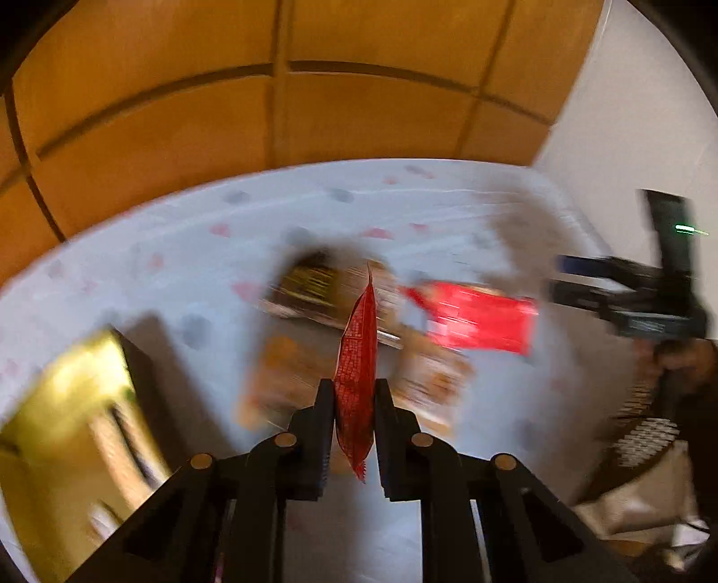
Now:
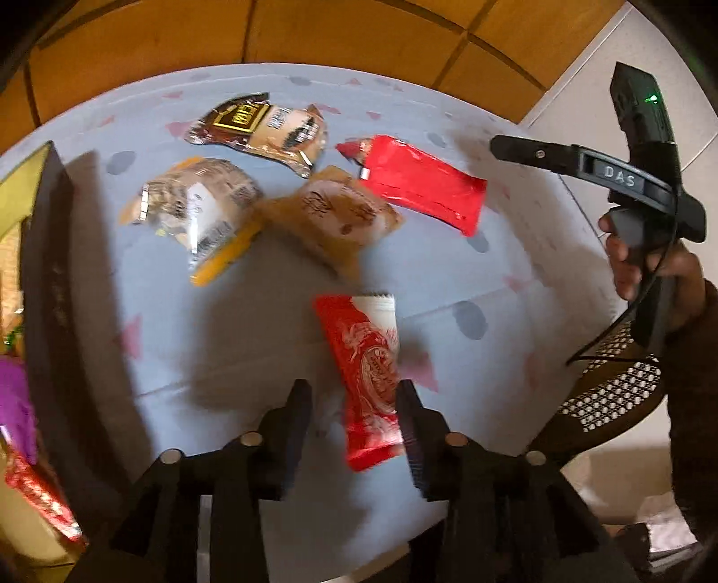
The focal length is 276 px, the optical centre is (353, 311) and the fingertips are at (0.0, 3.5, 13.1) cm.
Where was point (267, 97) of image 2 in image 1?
[330, 248]
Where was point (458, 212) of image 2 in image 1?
[515, 339]
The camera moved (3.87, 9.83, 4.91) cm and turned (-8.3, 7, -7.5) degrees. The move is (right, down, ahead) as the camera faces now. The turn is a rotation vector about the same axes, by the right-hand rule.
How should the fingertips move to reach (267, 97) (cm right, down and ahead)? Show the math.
Match in image 1: (330, 248)
Lens distortion: too large to triangulate
Depth by eye ~ 18.5 cm
Right of the camera ~ -7.8 cm
Down from the camera ~ -19.3 cm
Offset = (right, down, depth) - fingertips = (-7.8, -19.3, 18.5) - (0.0, 3.5, 13.1) = (-7.8, -22.8, 5.4) cm
Between the fingers? no
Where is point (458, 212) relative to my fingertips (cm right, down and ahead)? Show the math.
Match in image 1: (515, 339)
Lens distortion: too large to triangulate
Depth by eye ~ 22.3 cm
Right of the camera ~ 9.4 cm
Down from the camera ~ -8.8 cm
Offset = (right, down, depth) - fingertips = (9.4, -8.8, 22.3) - (0.0, 3.5, 13.1) = (9.4, -12.3, 9.2) cm
Between the fingers? no
